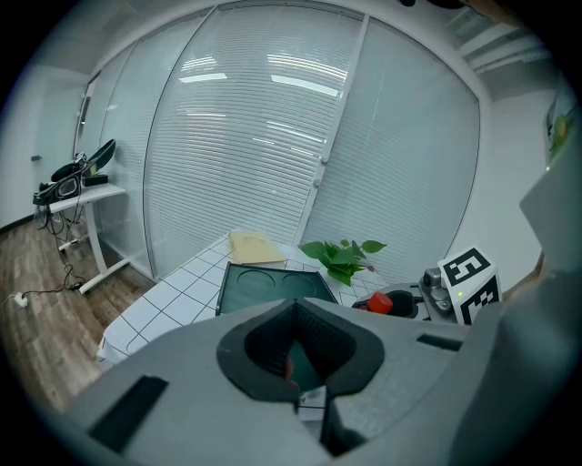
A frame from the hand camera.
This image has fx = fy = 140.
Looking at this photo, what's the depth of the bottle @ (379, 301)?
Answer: approximately 5.9 inches
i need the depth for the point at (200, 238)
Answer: approximately 29.4 inches
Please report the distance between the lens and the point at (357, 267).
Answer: approximately 14.4 inches
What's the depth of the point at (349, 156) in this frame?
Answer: approximately 22.1 inches
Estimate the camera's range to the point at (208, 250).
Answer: approximately 17.3 inches
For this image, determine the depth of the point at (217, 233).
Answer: approximately 28.7 inches
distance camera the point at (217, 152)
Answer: approximately 23.1 inches
